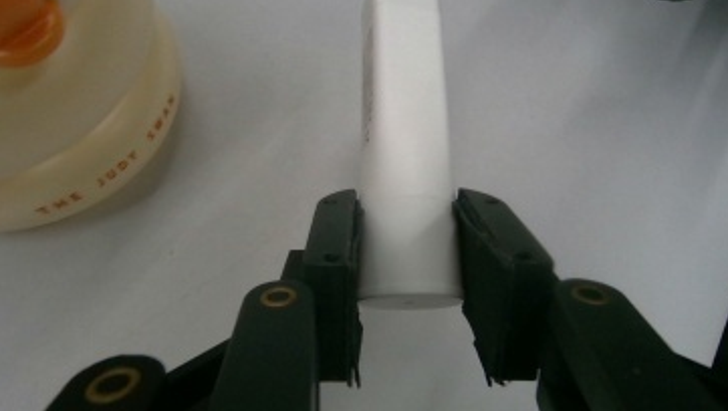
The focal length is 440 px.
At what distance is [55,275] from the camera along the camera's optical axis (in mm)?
140

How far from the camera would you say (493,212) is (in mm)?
83

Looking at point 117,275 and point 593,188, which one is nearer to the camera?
point 117,275

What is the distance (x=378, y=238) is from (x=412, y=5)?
5.6cm

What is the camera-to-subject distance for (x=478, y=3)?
8.16 inches

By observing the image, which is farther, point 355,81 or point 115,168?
point 355,81

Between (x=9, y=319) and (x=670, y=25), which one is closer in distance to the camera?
(x=9, y=319)

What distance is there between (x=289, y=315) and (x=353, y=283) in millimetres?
13

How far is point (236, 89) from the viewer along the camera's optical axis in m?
0.173

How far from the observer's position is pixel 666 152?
194 mm

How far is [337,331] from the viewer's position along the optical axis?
7.1 cm

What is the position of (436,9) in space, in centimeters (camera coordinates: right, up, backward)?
(1.7, 4.6, -10.2)

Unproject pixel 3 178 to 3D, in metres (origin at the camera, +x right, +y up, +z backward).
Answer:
(-0.093, 0.007, -0.111)

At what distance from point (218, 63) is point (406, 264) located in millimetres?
135

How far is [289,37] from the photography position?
0.606 ft

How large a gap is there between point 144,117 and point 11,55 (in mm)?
55

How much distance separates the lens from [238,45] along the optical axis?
0.589 ft

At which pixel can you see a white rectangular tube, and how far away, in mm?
(402, 150), 88 mm

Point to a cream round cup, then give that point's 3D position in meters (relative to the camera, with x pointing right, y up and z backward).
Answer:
(25, 111), at (-0.076, 0.021, -0.096)
